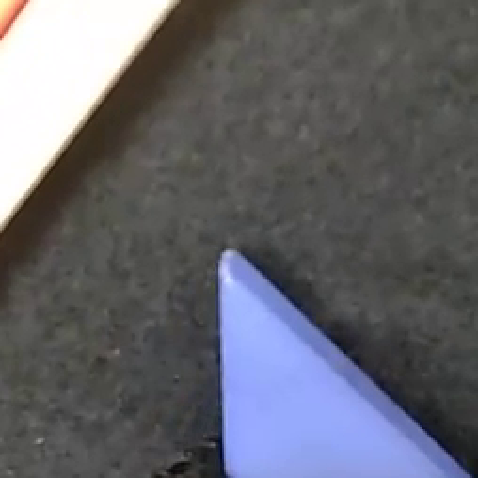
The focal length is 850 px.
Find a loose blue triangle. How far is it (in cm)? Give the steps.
Pixel: (313, 471)
Edges: (224, 464), (450, 458)
Apparent size = √((450 - 224)² + (464 - 458)²) = 226 px
Real size ≈ 3.0 cm
Distance = focal length × real size / apparent size = 850 × 3.0 / 226 = 11.3 cm
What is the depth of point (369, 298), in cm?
10.6
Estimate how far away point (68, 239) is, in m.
0.103
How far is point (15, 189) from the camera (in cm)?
9.4
